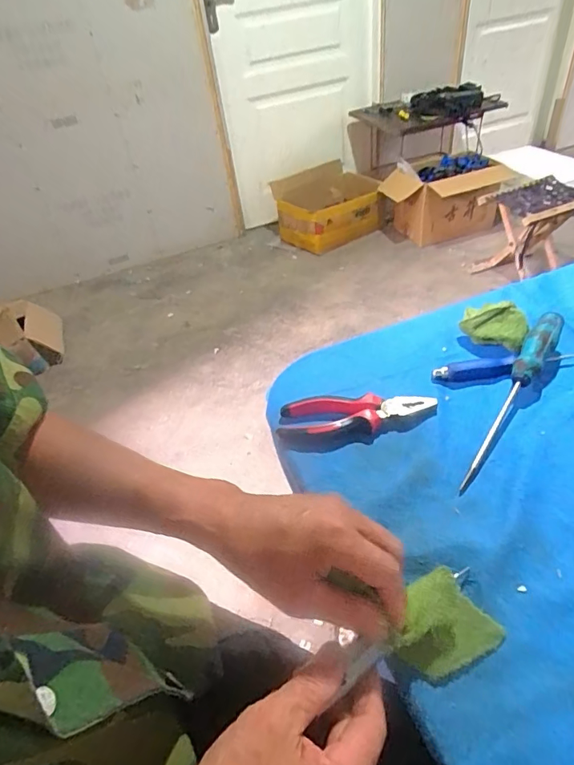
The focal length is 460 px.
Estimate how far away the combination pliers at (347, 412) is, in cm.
48.3
